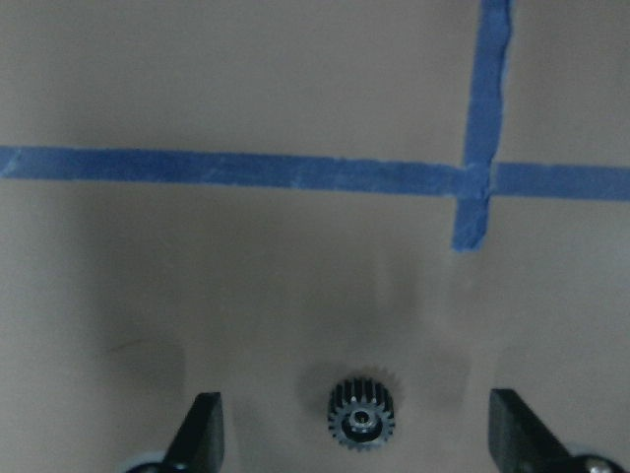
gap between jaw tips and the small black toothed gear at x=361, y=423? around 0.4 in
